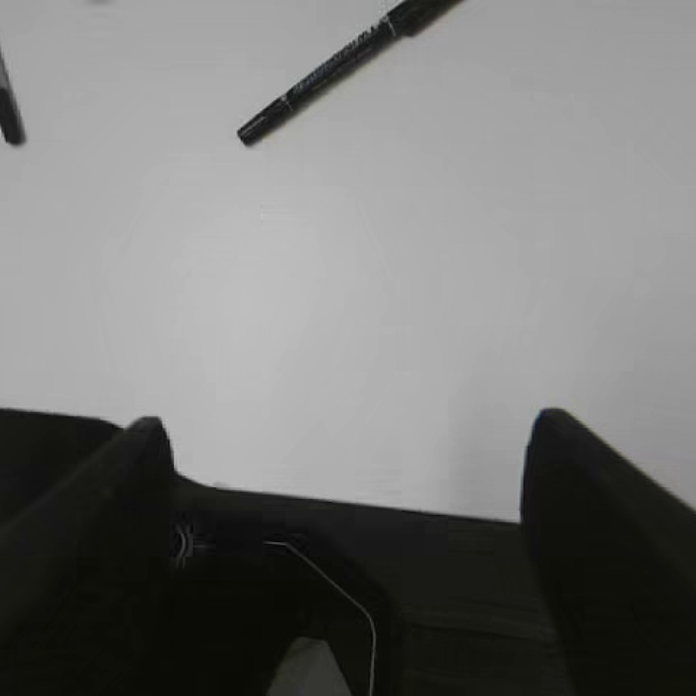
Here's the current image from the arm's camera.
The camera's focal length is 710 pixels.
[INFO] forward reach from the jaw tips to the pen at (348, 65) (cm): 26.4
[INFO] Camera frame vertical offset sign from the tool axis for the pen at (348, 65): up
